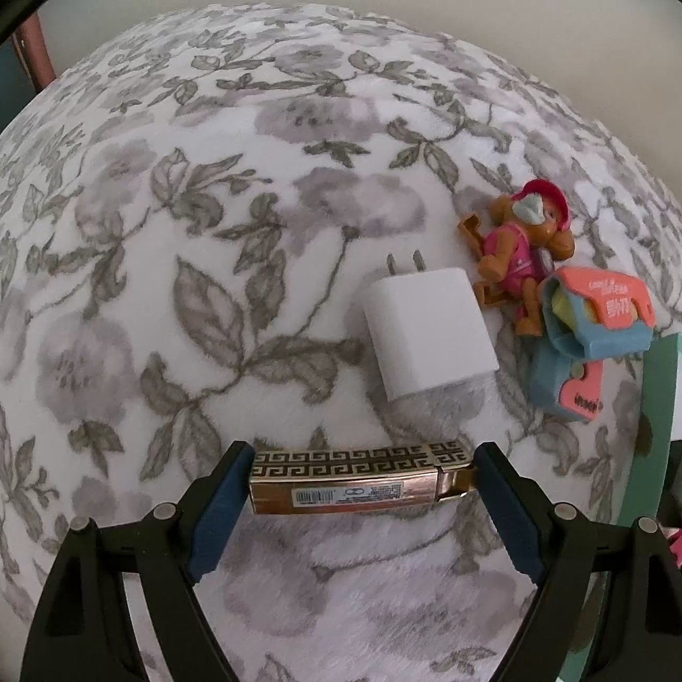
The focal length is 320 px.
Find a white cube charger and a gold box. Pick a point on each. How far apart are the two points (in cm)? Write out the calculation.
White cube charger: at (429, 332), depth ≈ 10.9 cm
Gold box: at (312, 481), depth ≈ 9.5 cm
Offset in the image plane ≈ 6.1 cm
Depth offset = 10.9 - 9.5 = 1.4 cm
Total distance = √(offset in the image plane² + depth offset²) = √(6.1² + 1.4²) = 6.3 cm
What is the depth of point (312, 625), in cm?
10.3
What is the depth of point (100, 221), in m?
0.125
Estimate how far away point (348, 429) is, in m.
0.124
